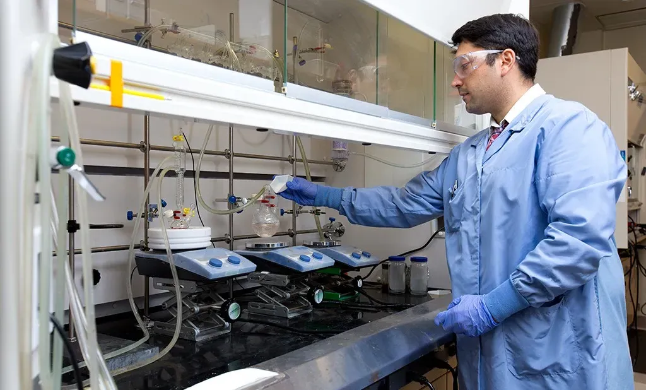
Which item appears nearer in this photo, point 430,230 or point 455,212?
point 455,212

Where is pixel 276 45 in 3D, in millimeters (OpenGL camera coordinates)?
(-116, 368, -1225)

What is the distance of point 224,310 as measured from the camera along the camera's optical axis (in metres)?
1.42

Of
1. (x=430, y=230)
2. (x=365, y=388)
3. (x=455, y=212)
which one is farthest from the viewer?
(x=430, y=230)

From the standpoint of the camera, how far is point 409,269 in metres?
2.12

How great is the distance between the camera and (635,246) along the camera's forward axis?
366cm

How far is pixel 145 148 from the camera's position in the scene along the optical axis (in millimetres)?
1681

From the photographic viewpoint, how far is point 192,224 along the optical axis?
1926mm

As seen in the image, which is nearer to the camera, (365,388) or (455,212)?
(365,388)

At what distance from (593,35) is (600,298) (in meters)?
4.05

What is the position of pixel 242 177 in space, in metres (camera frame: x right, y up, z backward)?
(-0.35, 0.08, -2.17)

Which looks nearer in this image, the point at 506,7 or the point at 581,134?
the point at 581,134

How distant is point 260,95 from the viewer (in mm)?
1020

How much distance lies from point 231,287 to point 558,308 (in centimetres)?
109

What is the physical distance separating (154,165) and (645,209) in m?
3.89

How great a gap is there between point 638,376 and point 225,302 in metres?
2.84

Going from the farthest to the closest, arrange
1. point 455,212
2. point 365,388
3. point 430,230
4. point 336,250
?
point 430,230, point 336,250, point 455,212, point 365,388

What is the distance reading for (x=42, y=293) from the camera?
545 mm

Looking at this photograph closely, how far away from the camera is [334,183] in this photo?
2.52 m

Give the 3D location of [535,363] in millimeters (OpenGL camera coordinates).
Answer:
(537, -426, -1253)

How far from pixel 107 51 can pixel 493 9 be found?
1.56m

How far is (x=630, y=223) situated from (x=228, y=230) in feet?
10.5

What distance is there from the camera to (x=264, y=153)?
2236mm
